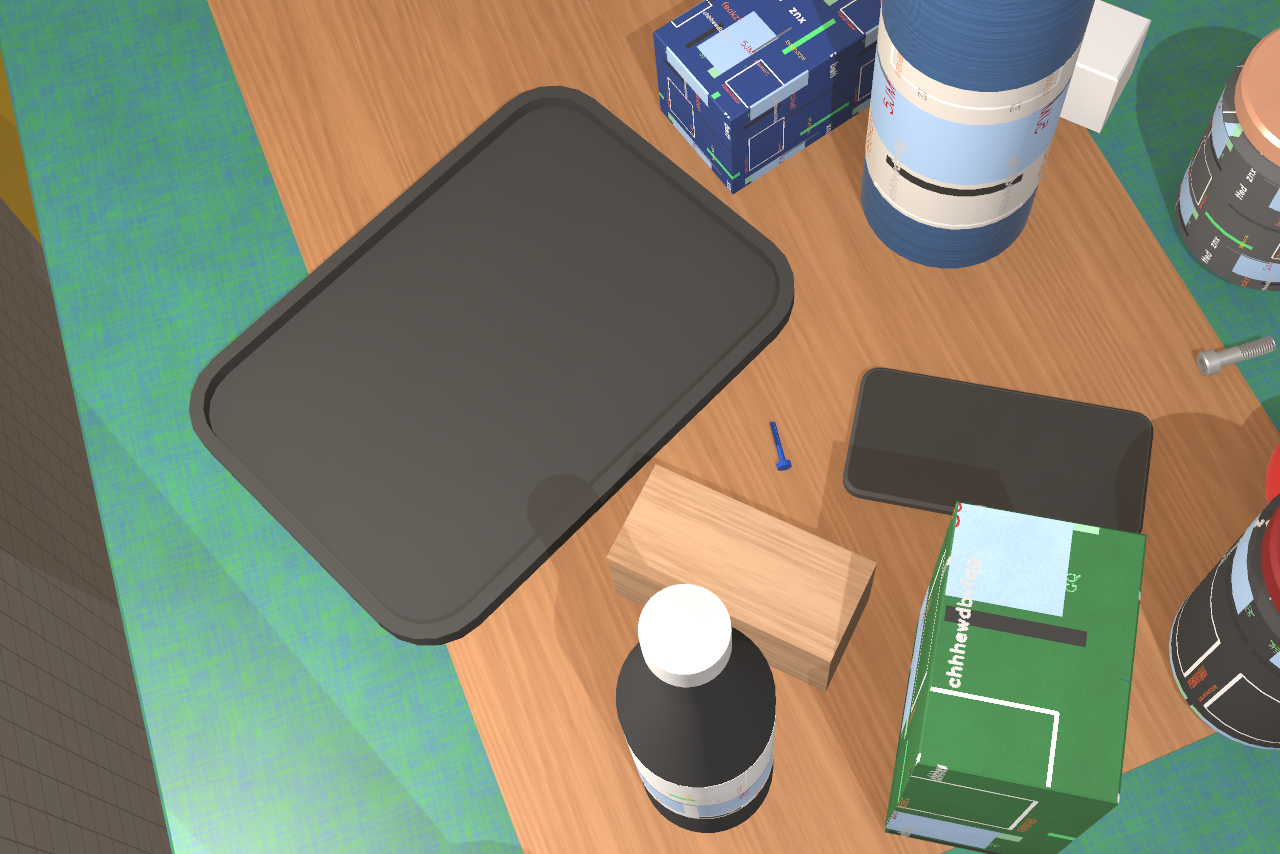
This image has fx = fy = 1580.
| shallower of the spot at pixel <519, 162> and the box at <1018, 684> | The box at <1018, 684> |
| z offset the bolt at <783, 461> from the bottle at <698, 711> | 22.0 cm |
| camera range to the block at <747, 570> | 69.6 cm |
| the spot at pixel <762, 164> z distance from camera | 82.6 cm |
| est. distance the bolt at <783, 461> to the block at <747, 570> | 8.7 cm |
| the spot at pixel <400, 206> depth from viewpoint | 83.1 cm |
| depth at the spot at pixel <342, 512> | 77.6 cm |
